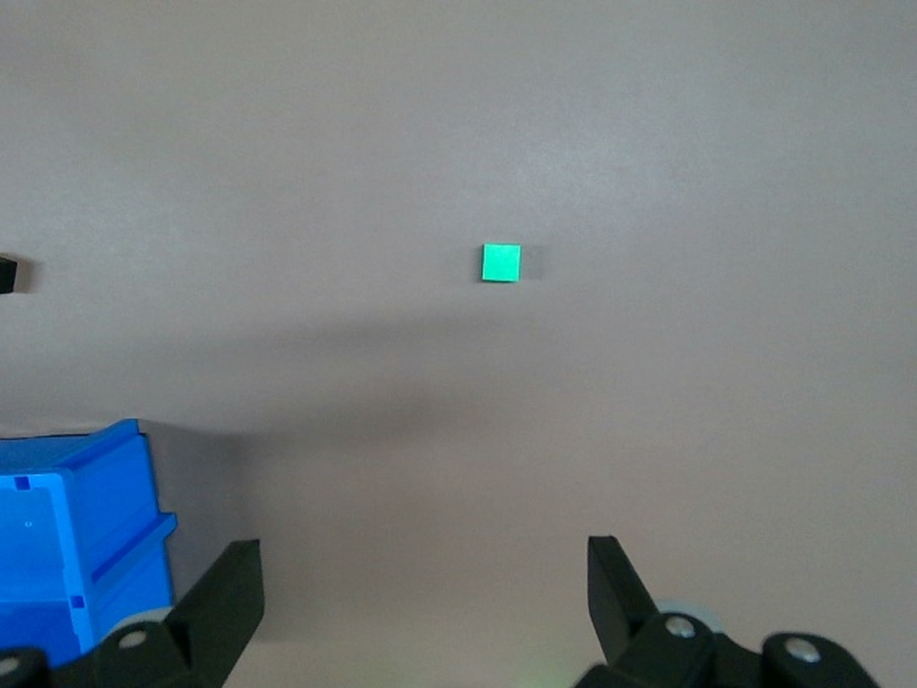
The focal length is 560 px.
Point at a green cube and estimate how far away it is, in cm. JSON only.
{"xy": [502, 257], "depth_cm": 54.0}
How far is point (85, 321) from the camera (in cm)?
60.2
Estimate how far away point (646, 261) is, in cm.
56.0
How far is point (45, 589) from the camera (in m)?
0.666
